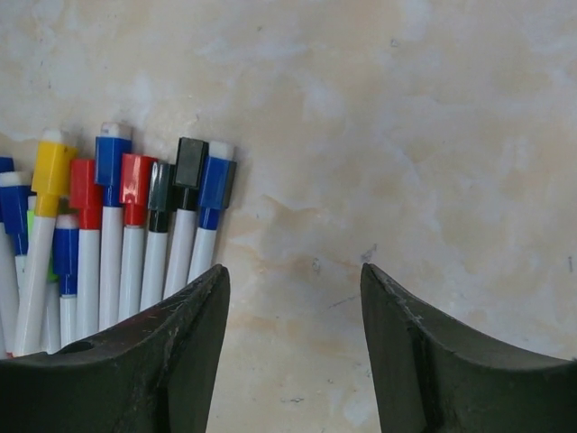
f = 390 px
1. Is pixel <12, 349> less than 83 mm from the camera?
no
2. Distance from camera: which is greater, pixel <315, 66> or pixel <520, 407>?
pixel <315, 66>
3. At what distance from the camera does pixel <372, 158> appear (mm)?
182
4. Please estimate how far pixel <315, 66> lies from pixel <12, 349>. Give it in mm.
210
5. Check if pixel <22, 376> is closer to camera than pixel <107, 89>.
yes
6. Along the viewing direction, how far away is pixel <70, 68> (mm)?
201
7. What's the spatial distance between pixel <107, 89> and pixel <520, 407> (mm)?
212
